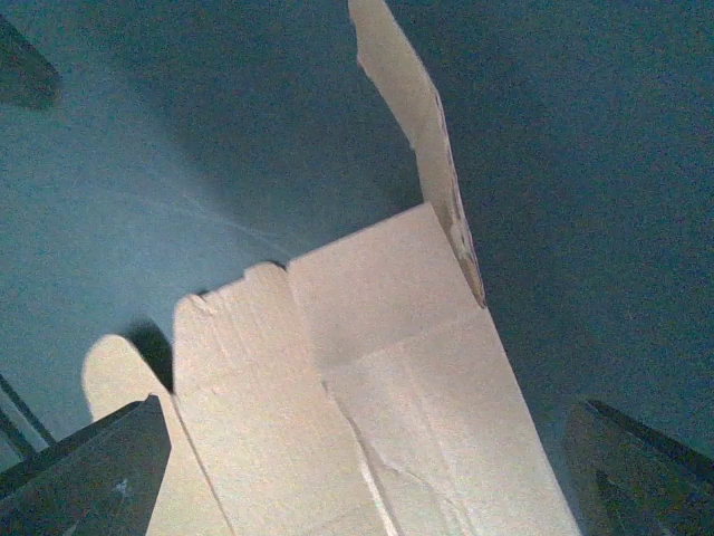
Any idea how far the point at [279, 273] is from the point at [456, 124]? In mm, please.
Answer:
123 mm
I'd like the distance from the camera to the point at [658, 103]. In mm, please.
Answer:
222 mm
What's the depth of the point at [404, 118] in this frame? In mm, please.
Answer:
217 mm
